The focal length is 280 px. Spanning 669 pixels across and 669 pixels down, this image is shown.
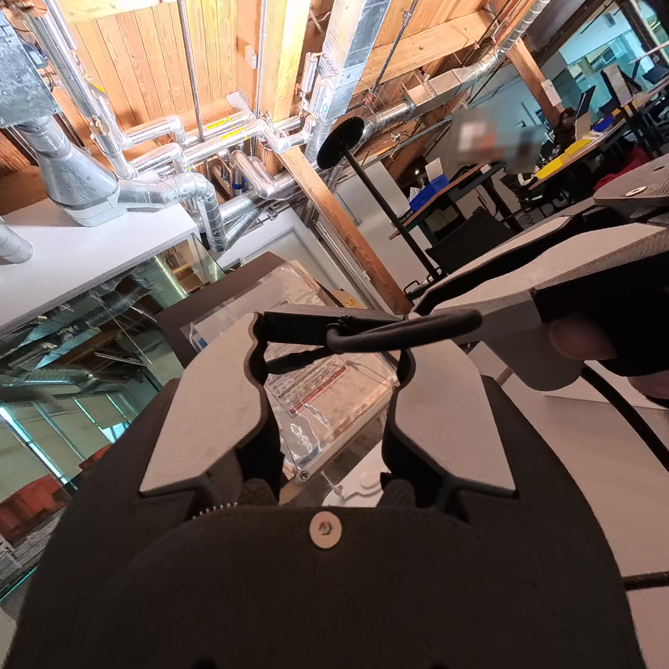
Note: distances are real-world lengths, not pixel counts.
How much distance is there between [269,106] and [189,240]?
152.6cm

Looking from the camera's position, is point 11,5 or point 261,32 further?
point 261,32

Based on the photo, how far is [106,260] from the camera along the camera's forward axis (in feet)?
7.822

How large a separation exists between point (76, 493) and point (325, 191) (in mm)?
3480

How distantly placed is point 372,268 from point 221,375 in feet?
10.502

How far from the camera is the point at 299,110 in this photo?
300.7 cm

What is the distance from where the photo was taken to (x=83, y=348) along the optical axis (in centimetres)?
454.8

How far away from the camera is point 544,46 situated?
4618mm

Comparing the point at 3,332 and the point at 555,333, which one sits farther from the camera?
the point at 3,332

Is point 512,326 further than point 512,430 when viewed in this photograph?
Yes

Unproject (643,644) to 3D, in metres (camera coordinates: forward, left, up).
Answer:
(0.189, -0.208, -0.208)

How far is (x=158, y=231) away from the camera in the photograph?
2.543m

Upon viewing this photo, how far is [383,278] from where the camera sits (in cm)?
319.2

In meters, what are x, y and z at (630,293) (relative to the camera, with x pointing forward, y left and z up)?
(0.094, -0.099, 0.014)

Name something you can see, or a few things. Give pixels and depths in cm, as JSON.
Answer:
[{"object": "switch", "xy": [325, 324], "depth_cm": 11.7}]

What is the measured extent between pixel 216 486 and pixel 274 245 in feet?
14.894

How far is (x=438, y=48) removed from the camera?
161.76 inches

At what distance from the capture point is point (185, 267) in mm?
4375
